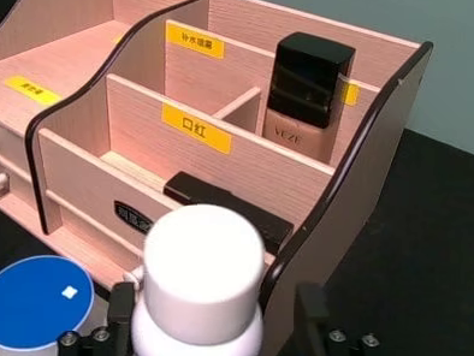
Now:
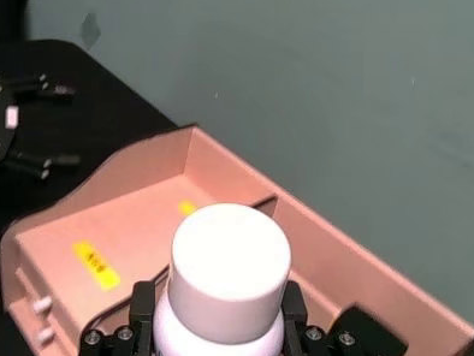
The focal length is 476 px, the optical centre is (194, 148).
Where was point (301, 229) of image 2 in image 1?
[238, 17]
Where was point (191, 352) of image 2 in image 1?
moved
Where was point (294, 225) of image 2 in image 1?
[230, 17]
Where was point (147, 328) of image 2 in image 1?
on the gripper
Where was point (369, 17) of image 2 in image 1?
out of view
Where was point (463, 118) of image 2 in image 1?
out of view
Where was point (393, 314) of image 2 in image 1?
hidden
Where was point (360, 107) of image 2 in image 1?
out of view
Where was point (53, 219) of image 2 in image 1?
out of view
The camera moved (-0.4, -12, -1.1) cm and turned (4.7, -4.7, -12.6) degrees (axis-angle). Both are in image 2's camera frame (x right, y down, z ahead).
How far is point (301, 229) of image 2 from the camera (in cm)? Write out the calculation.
In image 1: (238, 17)
Lens distortion: small
Corrected for the turn = (238, 17) rotated by (-4.7, 4.7, 12.6) degrees = (300, 73)
Disparity in y = 73 - 229 = -156 px
Pixels from centre = 73 - 148 = -75 px
Depth = (focal length * move down - pixels from centre * move ahead) / disparity = (476 * (-12) - (-75) * (-1.1)) / (-156) = (-5712 - 82.5) / (-156) = -5794.5 / (-156) = 37.1 cm
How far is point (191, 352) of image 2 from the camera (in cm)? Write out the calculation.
In image 1: it moved, so can't triangulate
Depth by eye ~ 13.3 cm
